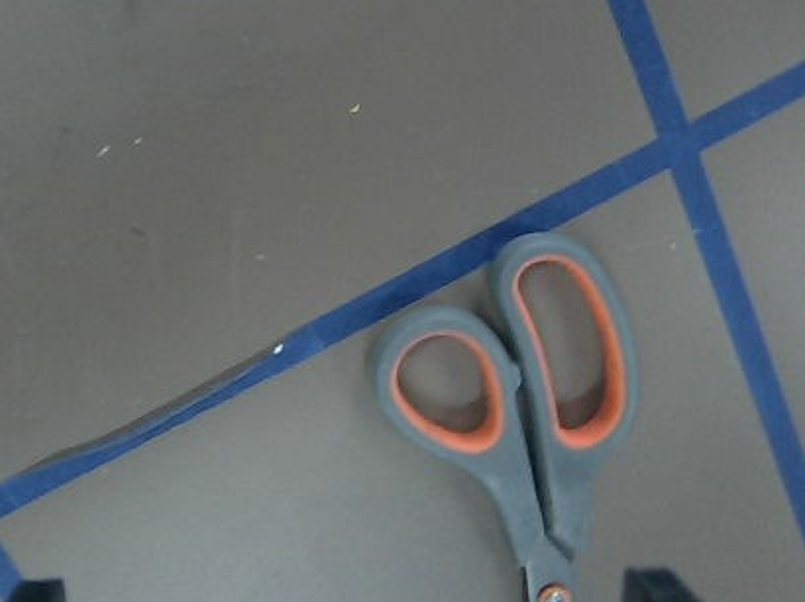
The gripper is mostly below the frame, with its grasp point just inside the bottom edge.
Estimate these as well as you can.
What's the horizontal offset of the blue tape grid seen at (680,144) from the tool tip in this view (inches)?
right 4
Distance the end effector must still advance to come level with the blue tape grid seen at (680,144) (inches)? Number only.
5
